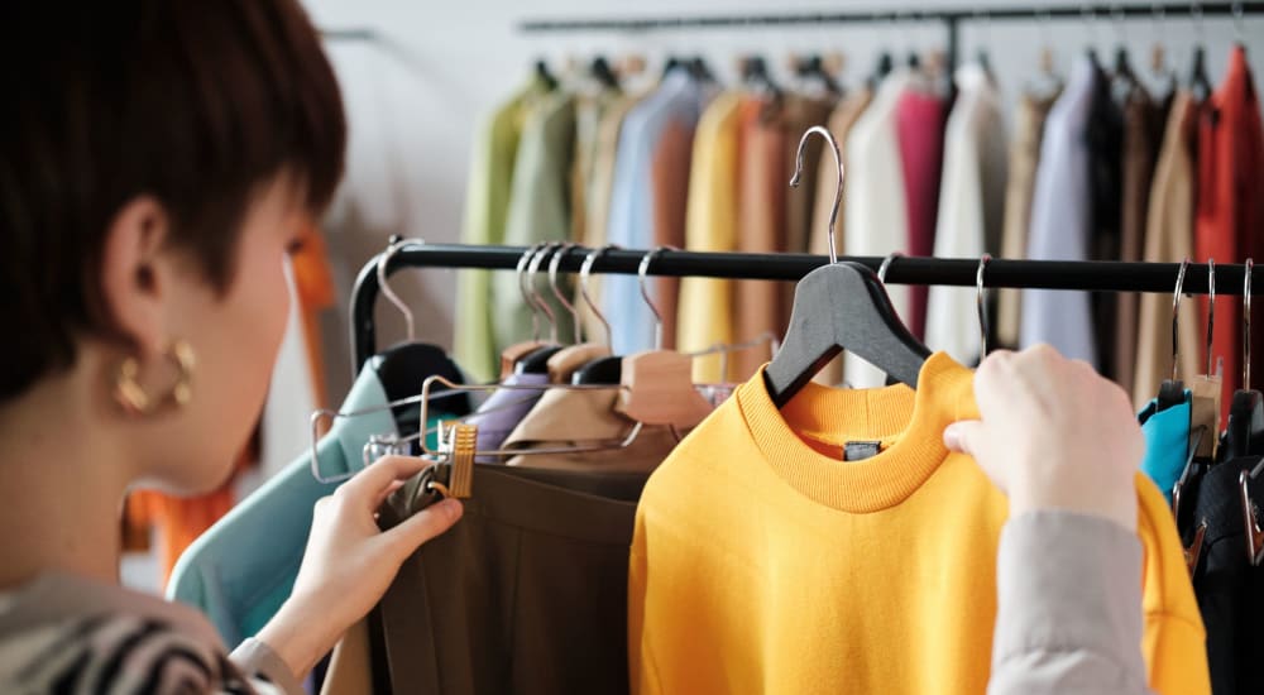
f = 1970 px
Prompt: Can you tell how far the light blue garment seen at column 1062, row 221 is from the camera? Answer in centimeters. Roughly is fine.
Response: 408

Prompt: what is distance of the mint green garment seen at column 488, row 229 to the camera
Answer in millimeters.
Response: 4685

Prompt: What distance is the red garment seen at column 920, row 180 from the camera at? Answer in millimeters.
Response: 4294

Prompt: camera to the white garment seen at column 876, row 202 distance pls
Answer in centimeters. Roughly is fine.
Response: 420

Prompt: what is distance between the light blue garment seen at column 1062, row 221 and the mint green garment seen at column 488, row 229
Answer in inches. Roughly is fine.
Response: 54

